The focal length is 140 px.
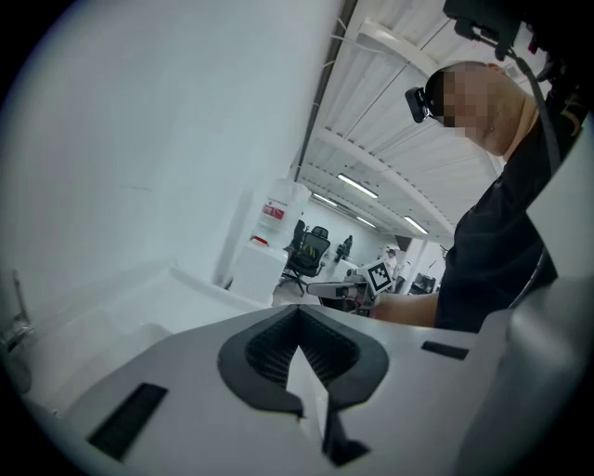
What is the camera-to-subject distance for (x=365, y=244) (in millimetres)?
4863

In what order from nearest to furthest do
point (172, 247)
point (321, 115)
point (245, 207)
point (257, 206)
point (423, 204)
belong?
point (172, 247), point (245, 207), point (257, 206), point (321, 115), point (423, 204)

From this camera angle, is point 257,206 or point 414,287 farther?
point 414,287

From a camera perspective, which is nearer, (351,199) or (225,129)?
(225,129)

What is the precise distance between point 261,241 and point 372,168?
2736 millimetres

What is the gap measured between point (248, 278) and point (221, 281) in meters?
0.50

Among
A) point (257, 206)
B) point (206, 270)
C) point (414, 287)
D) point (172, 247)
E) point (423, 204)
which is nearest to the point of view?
point (172, 247)

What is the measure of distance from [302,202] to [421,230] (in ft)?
15.40

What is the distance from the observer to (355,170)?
316.5 cm

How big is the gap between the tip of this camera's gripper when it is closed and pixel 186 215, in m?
0.50

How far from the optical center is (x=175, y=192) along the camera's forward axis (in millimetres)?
313

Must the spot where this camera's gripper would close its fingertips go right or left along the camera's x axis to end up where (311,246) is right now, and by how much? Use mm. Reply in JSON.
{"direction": "right", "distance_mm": 274}

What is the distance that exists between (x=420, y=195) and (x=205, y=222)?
155.41 inches

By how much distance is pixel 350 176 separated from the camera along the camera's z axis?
359.7cm

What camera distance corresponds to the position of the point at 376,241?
4.82 m

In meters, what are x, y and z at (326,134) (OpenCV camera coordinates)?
(0.554, -1.950, 2.212)

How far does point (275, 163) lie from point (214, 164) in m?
1.04

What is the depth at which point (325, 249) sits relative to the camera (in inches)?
103.29

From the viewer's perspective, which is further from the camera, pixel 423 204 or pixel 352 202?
pixel 352 202

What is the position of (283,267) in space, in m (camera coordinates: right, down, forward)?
(-0.083, 0.182, 0.880)

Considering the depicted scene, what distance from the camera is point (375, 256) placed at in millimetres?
4796

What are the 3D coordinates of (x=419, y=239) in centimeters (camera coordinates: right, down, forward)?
(449.3, 1.6, 410.2)

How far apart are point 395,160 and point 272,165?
234.8 cm

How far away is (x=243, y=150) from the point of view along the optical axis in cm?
58.8

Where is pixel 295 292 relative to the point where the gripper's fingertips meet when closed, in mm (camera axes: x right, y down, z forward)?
(-22, 781, 1979)

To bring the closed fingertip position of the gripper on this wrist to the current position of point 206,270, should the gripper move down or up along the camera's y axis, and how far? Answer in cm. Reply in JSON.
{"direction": "down", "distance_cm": 13.6}

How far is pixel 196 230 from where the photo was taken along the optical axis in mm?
498
